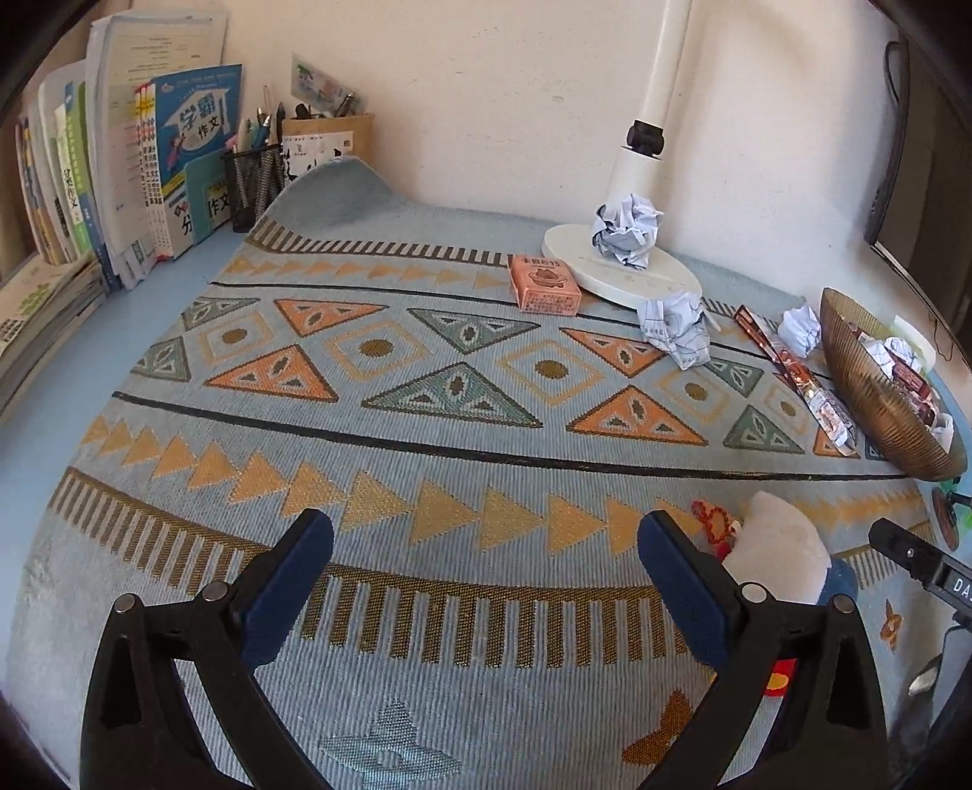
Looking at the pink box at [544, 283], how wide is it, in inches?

1.9 in or so.

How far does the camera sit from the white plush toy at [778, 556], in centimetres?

It's about 10.5 cm away.

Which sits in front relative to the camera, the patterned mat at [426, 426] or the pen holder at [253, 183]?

The patterned mat is closer to the camera.

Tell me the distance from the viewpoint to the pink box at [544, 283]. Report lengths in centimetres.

The camera is 23.9 cm from the pink box at [544, 283].

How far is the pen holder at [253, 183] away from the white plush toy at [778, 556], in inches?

About 20.1 in, straight-line.

